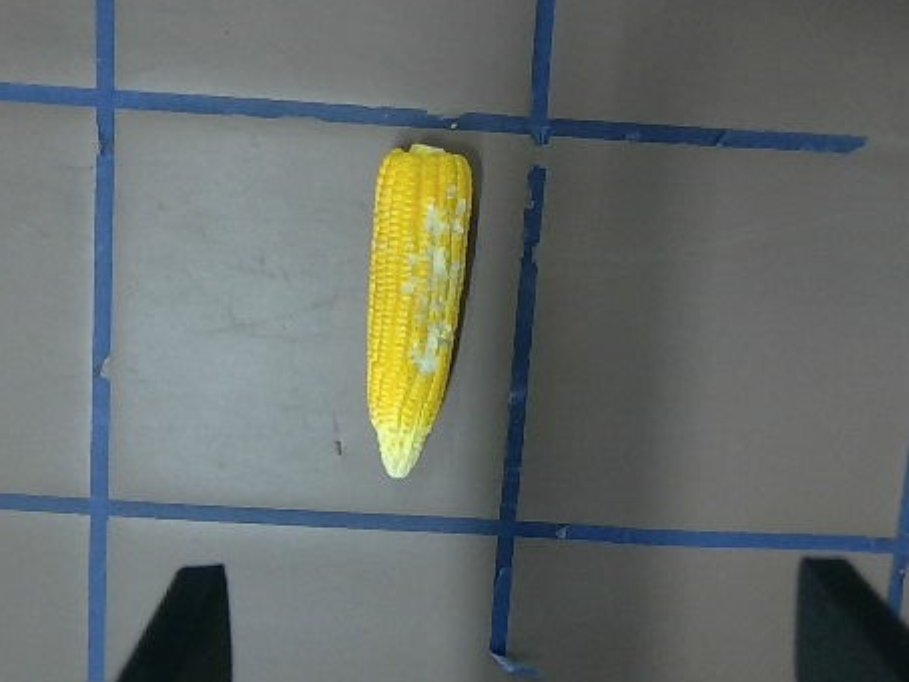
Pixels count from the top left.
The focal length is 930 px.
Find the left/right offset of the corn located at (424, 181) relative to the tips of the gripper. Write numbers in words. left two centimetres
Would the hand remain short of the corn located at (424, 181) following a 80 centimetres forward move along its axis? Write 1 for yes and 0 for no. 0
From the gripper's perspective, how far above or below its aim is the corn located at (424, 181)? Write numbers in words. up six centimetres
